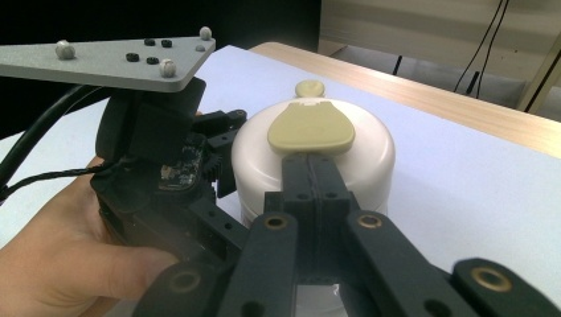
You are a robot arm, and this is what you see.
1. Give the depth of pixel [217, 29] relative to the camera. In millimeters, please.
841 mm
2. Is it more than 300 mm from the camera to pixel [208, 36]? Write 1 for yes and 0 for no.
0
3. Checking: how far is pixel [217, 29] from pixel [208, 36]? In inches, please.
31.1 in
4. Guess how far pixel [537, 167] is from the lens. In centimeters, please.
25.8 cm
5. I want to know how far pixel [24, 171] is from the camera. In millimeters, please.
315 mm
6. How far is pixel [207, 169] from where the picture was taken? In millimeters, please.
153 mm
